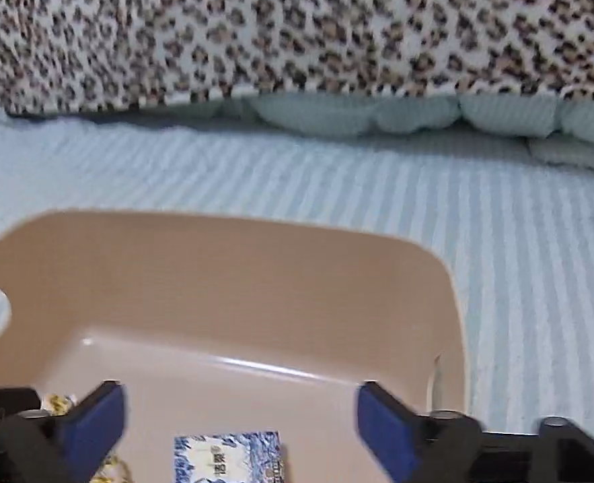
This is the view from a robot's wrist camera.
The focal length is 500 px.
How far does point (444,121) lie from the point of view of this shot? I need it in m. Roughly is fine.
0.70 metres from the camera.

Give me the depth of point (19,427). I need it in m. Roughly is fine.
The camera is 0.08 metres from point (19,427).

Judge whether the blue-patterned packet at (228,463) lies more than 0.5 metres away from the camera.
Nope

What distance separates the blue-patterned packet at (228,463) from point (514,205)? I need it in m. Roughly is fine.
0.43 metres

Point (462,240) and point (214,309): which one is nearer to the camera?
Point (214,309), it seems.

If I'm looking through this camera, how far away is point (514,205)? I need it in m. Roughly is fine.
About 0.54 metres.

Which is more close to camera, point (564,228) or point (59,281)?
Point (59,281) is closest.

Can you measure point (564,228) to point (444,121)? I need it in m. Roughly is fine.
0.27 metres or so.

